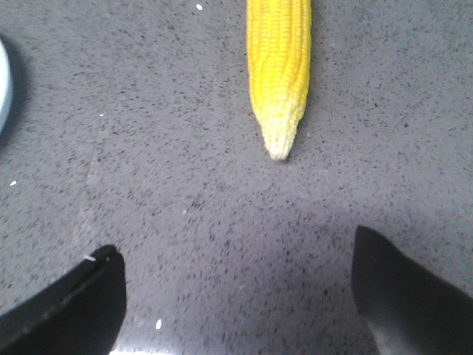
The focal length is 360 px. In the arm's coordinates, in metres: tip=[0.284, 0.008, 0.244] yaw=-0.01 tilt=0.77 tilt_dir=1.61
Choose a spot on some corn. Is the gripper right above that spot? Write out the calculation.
Corn: pixel (278, 26)
Where the gripper would land: (254, 298)
Error right in the picture: about 0.025 m
Error up in the picture: about 0.180 m
Picture right, in the arm's axes = (cos(yaw), sin(yaw)) = (cos(-0.01), sin(-0.01)) = (1.000, -0.010)
Picture up, in the arm's axes = (-sin(yaw), cos(yaw)) = (0.010, 1.000)
Move = error right * picture right + error up * picture up = 0.025 * (1.000, -0.010) + 0.180 * (0.010, 1.000) = (0.027, 0.180) m
New position = tip + move = (0.284, 0.008) + (0.027, 0.180) = (0.311, 0.188) m
Distance to move = sqrt(0.027^2 + 0.180^2) = 0.182 m
Lined up (within 0.02 m)? 0.182 >= 0.02, so no
